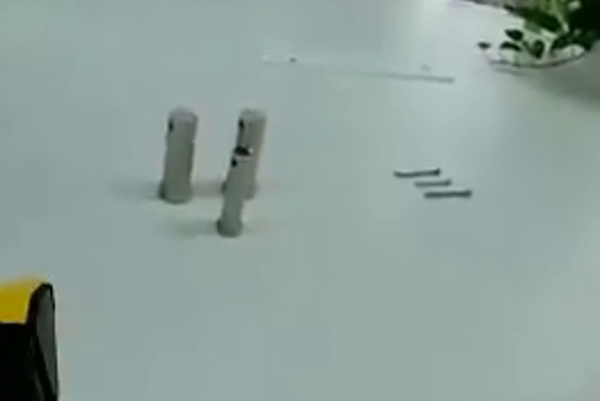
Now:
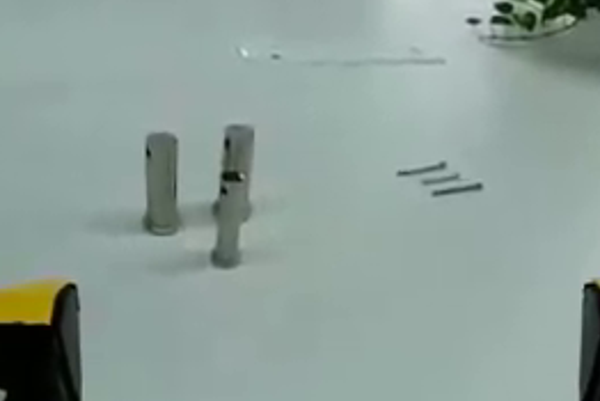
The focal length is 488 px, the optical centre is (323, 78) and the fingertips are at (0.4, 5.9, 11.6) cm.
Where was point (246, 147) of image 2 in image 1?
[258, 131]
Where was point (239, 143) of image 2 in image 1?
[252, 125]
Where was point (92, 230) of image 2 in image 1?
[108, 194]
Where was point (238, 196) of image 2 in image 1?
[245, 173]
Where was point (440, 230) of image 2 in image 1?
[432, 228]
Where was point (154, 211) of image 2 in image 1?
[169, 182]
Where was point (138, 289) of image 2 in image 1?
[146, 253]
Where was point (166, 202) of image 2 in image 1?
[181, 174]
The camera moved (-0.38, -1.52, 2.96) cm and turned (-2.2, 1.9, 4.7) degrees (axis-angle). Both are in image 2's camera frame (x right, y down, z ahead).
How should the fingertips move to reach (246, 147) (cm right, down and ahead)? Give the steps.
In image 1: (258, 131)
Lens distortion: small
Without the rotation = (258, 131) rotated by (2.2, -1.9, -4.7) degrees = (246, 118)
Parallax in y = 118 − 147 = -29 px
Pixels from centre = 118 − 78 = 40 px
Depth = (focal length × move down − pixels from centre × move ahead) / parallax = (488 × (-1.52) − 40 × 2.96) / (-29) = (-741.76 − 118.4) / (-29) = -860.16 / (-29) = 29.7 cm
Right of the camera ≈ -4.8 cm
Down from the camera ≈ 4.3 cm
From the fingertips = (right, down, depth) − fingertips = (-4.8, 4.3, 29.7) − (0.4, 5.9, 11.6) = (-5.2, -1.6, 18.1) cm
Between the fingers? no
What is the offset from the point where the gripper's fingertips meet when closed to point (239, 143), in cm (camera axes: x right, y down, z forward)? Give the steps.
In image 1: (252, 125)
Lens distortion: small
Without the rotation = (252, 125) rotated by (2.2, -1.9, -4.7) degrees = (239, 113)
Parallax in y = 113 − 143 = -30 px
Pixels from centre = 113 − 78 = 35 px
Depth = (focal length × move down − pixels from centre × move ahead) / parallax = (488 × (-1.52) − 35 × 2.96) / (-30) = (-741.76 − 103.6) / (-30) = -845.36 / (-30) = 28.2 cm
Right of the camera ≈ -5.0 cm
Down from the camera ≈ 3.8 cm
From the fingertips = (right, down, depth) − fingertips = (-5.0, 3.8, 28.2) − (0.4, 5.9, 11.6) = (-5.4, -2.1, 16.6) cm
Between the fingers? no
